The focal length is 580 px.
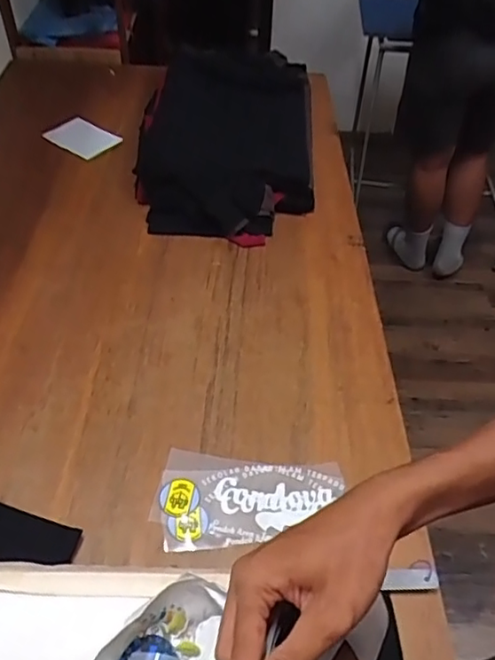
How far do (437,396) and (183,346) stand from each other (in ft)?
3.976

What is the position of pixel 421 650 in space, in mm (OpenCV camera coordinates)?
(201, 371, 668)

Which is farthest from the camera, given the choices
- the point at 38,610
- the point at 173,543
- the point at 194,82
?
the point at 194,82

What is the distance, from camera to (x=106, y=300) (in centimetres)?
102.2

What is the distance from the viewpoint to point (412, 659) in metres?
0.662

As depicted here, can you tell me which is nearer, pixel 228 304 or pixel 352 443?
pixel 352 443

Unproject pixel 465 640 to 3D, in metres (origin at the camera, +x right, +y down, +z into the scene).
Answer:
(0.522, 0.743, 1.386)

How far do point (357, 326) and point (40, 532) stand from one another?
588 millimetres

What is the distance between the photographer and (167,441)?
83.6cm

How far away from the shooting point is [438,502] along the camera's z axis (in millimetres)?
365

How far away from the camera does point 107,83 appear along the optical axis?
149.5 centimetres

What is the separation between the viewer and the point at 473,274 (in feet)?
7.690

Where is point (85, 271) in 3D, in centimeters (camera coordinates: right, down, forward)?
(-29.5, -10.8, 106.4)

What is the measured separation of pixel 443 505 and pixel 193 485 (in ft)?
1.560

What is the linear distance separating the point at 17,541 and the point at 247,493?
29.6 cm

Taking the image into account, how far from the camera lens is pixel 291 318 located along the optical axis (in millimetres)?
1014

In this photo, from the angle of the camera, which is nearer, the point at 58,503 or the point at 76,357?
the point at 58,503

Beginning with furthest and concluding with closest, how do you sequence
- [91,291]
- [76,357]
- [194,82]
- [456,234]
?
[456,234]
[194,82]
[91,291]
[76,357]

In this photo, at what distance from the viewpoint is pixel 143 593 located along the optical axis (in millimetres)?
526

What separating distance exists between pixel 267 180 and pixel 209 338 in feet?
1.252

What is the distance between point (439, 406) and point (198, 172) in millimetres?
1155

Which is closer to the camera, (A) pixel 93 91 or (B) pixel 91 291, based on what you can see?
(B) pixel 91 291

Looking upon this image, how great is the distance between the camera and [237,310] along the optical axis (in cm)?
101.3
